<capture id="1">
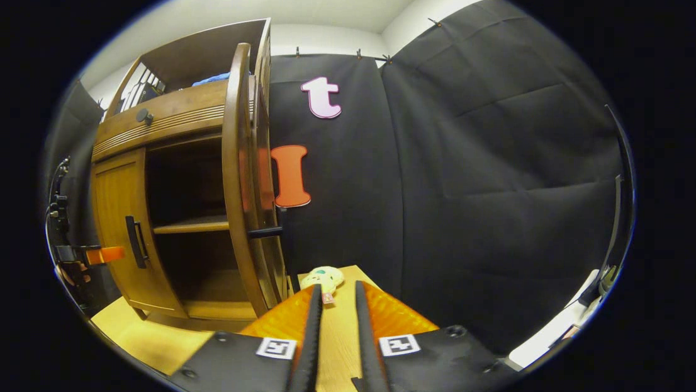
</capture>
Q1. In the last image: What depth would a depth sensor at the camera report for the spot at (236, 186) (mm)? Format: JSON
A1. {"value_mm": 123}

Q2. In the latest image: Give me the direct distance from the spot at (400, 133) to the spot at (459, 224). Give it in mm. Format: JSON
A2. {"value_mm": 647}

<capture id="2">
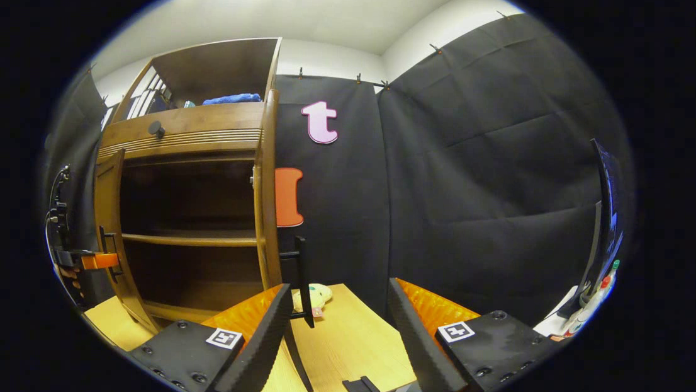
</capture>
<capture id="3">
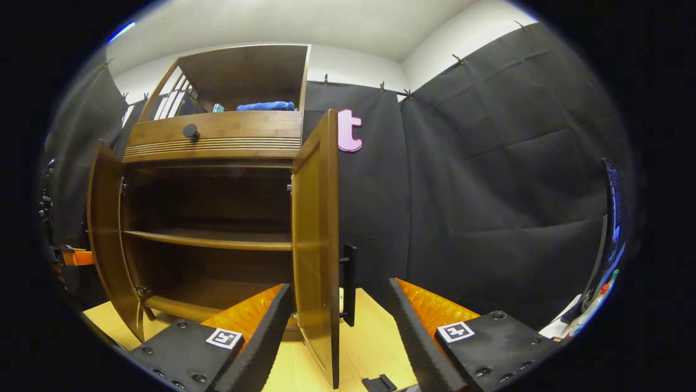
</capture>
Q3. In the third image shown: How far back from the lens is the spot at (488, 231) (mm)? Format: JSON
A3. {"value_mm": 668}

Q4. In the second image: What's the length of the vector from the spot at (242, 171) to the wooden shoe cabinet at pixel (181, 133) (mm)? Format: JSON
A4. {"value_mm": 260}

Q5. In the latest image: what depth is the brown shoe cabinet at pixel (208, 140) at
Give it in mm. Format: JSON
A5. {"value_mm": 393}

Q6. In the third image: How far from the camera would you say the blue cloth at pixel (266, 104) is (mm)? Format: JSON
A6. {"value_mm": 492}

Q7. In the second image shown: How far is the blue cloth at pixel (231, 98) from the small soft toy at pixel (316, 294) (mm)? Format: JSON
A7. {"value_mm": 854}

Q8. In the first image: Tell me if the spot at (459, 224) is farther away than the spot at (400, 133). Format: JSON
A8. {"value": false}

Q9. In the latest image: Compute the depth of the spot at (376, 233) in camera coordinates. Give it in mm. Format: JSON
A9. {"value_mm": 1103}

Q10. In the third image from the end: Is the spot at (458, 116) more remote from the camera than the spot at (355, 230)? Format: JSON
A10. {"value": false}

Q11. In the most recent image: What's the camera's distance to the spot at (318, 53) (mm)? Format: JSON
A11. {"value_mm": 1882}

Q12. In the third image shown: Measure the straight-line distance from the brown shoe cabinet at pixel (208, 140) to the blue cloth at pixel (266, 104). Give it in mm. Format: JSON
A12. {"value_mm": 206}

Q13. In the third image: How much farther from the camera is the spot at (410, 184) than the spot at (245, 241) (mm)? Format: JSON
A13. {"value_mm": 732}

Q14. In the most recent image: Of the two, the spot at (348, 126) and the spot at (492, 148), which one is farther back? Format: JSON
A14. {"value": "spot at (348, 126)"}

